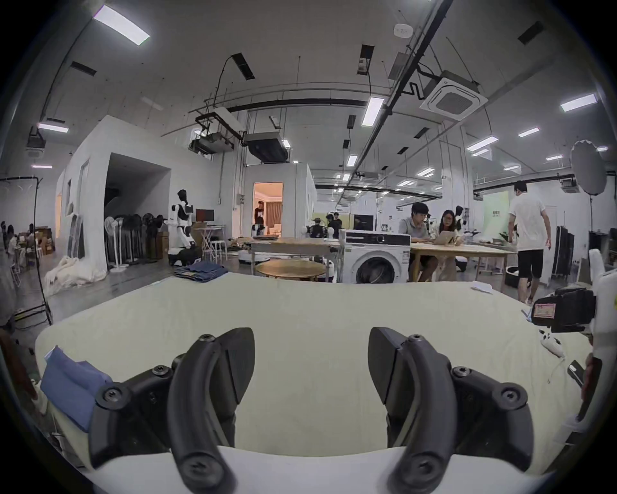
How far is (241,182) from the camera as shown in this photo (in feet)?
19.988

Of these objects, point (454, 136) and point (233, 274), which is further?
point (454, 136)

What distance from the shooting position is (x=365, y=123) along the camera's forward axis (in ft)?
11.823

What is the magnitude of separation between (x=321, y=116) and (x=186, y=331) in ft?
24.896

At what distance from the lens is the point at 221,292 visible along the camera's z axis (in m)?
0.746

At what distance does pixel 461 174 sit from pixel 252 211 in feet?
25.788

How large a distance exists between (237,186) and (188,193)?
1868mm

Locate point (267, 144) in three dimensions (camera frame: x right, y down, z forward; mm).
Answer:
(-1236, -3063, 4809)

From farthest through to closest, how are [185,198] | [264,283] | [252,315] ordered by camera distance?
[185,198] > [264,283] > [252,315]

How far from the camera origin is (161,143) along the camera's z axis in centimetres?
310.5

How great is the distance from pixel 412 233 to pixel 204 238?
4.371m

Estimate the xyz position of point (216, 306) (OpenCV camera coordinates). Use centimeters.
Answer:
(-34.3, 22.2, 60.6)

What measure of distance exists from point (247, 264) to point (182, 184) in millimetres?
3062

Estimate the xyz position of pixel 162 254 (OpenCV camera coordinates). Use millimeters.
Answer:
(-3607, 171, 3583)

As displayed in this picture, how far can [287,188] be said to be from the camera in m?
6.255

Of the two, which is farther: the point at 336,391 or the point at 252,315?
the point at 252,315

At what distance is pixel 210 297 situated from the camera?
67.5 cm

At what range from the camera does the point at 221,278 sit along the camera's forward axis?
95.0 cm

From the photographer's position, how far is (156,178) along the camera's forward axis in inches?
145.20

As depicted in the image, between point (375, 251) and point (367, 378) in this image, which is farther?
point (375, 251)

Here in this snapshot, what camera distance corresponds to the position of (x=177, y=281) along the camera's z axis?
790mm

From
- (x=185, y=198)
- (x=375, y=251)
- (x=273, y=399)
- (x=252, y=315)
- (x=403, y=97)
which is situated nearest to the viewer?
(x=273, y=399)

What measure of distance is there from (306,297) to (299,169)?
619.0 cm
